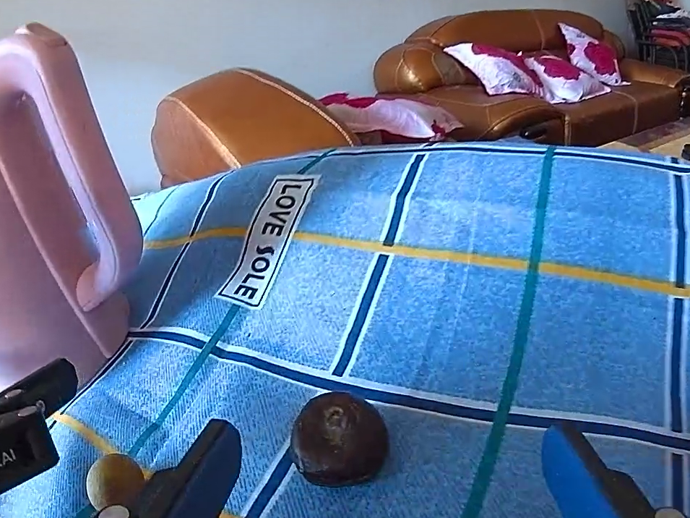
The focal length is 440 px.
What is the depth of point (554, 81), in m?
1.955
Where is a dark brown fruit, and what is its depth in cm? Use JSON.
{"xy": [337, 434], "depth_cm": 15.9}
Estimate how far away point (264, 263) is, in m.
0.261
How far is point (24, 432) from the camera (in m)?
0.103
